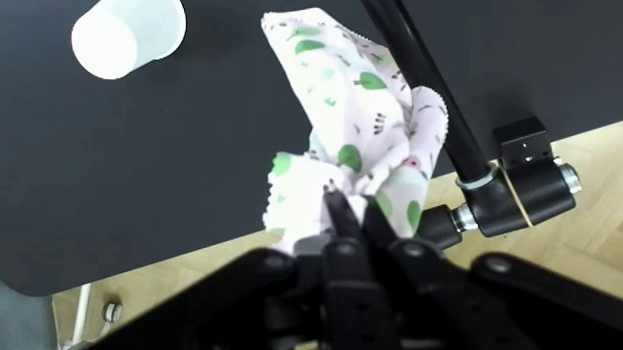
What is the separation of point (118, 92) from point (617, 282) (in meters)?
1.42

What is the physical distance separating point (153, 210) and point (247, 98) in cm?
21.0

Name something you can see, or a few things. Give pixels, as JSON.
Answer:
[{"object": "black clamp stand", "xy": [418, 58]}, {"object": "towel", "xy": [358, 105]}]

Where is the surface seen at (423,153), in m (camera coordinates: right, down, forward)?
(0.042, -0.008, 0.203)

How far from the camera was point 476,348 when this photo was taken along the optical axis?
9.0cm

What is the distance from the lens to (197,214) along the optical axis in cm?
66.7

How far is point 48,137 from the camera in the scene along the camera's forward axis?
24.46 inches

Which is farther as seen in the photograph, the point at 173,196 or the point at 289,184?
the point at 173,196

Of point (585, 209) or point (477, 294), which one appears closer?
point (477, 294)

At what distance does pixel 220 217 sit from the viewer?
666 mm

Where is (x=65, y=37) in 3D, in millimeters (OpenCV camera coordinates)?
(-276, -154, 553)

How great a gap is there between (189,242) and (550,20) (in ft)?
1.61

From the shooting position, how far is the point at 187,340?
0.09 meters

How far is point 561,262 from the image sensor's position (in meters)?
1.47

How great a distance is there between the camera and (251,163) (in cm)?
62.1

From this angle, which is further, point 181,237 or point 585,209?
point 585,209

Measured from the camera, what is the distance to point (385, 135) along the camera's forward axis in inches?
7.82

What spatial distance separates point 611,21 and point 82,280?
0.73 m
